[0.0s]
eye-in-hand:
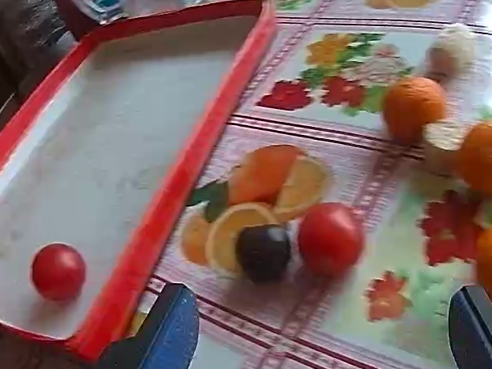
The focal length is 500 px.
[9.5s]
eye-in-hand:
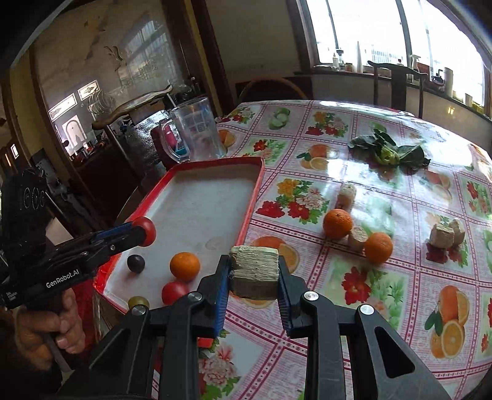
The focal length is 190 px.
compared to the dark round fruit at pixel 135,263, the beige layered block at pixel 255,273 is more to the right in this shot.
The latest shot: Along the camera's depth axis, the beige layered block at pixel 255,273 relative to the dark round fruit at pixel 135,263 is closer.
